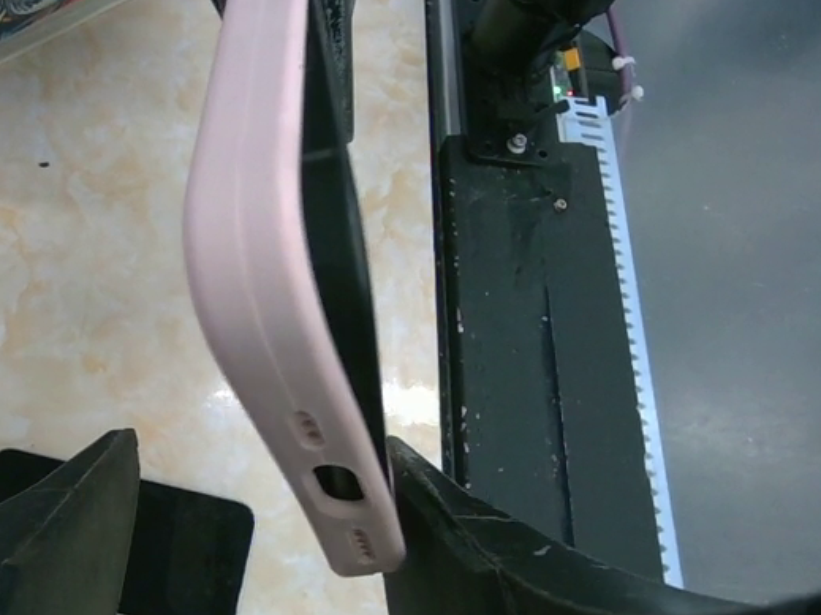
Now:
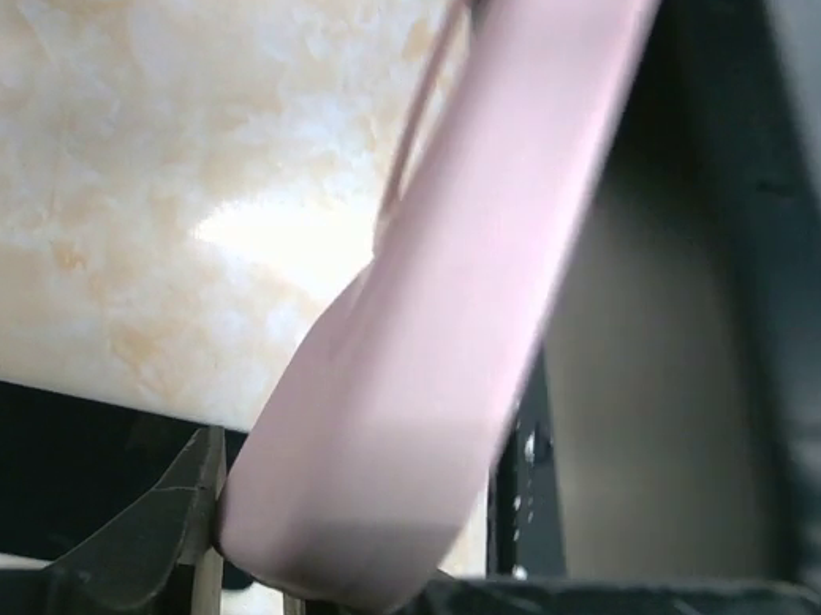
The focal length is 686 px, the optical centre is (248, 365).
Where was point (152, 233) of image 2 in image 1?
[158, 346]
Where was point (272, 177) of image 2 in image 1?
hidden
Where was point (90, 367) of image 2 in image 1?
hidden
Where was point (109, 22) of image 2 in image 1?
[133, 200]
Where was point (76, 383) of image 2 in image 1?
hidden
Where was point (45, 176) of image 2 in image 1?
[79, 306]
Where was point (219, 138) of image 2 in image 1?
hidden
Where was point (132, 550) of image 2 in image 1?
on the gripper
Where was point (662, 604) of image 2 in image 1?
on the gripper
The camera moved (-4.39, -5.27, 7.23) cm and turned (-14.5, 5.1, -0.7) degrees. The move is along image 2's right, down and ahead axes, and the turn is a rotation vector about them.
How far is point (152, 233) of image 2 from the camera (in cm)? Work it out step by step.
Same point in image 1: (158, 346)
Lens distortion: small
Corrected for the turn = (158, 346) rotated by (14.5, -5.1, 0.7) degrees = (91, 164)
Parallax in y = 164 - 233 = -69 px
Pixels from centre = 164 - 365 = -201 px
Depth = (focal length × move down - pixels from centre × move ahead) / parallax = (686 × (-5.27) - (-201) × 7.23) / (-69) = (-3615.22 - (-1453.23)) / (-69) = -2161.99 / (-69) = 31.3 cm
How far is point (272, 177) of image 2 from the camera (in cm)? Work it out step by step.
Same point in image 1: hidden, so can't triangulate
Depth ≈ 32.8 cm
